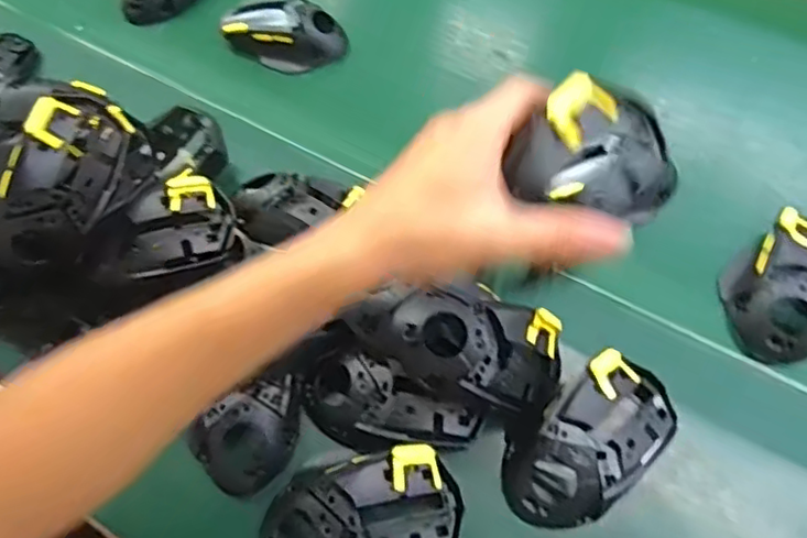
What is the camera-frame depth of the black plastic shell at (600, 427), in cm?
41.6
